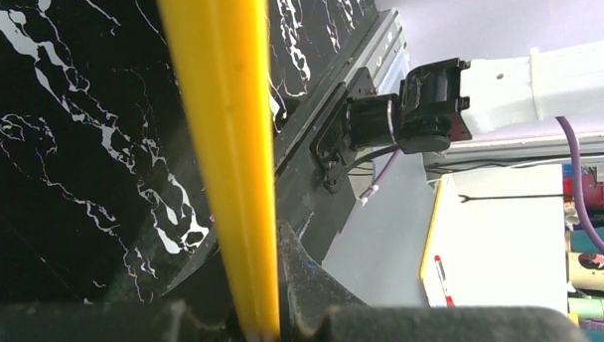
Q1. point (220, 104) or point (189, 140) nearer to camera
A1. point (220, 104)

Q2. Judge whether point (133, 40) lies more than 0.6 metres away from the camera. Write 1 for yes and 0 for no.
A2. 0

Q3. What's the additional depth of point (66, 287) compared with point (188, 57), in m?
A3. ~0.183 metres

Q4. How far is point (66, 287) located from point (189, 140), in m?
A4. ~0.133 metres

Q5. is point (381, 276) nearer to camera compared to point (444, 248)
Write 1 for yes and 0 for no.
A5. 1

